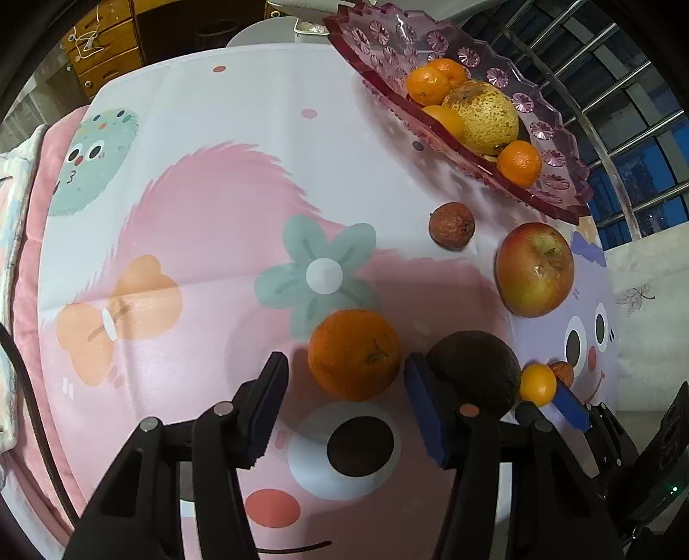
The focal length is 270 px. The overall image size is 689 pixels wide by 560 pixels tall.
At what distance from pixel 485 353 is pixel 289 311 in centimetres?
10.3

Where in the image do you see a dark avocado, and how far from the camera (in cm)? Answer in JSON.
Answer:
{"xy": [476, 373], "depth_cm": 10.7}

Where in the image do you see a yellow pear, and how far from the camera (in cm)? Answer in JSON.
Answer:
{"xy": [485, 115], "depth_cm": 14.1}

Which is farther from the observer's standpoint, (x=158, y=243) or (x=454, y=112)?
(x=454, y=112)

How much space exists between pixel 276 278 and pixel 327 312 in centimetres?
3.4

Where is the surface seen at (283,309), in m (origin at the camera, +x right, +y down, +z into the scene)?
(-0.032, 0.009, 0.140)

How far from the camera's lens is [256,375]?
0.131 metres

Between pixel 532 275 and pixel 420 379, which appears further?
pixel 532 275

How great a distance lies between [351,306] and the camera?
0.489ft

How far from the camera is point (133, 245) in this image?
12.4cm

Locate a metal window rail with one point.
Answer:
(619, 85)

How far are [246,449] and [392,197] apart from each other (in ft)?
0.536

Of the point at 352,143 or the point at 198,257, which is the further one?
the point at 352,143

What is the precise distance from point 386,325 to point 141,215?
0.160m

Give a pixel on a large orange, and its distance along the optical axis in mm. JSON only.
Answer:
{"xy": [354, 354], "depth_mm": 109}

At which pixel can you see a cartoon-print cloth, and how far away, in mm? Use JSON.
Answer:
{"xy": [207, 207], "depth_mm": 139}

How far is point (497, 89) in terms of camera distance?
0.138 meters

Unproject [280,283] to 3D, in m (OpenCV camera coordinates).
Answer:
(-0.034, -0.005, 0.142)

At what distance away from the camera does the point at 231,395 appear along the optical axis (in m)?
0.125

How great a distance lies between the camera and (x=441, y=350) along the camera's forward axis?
0.399 ft

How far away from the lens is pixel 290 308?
0.141m

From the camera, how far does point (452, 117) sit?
0.148 metres
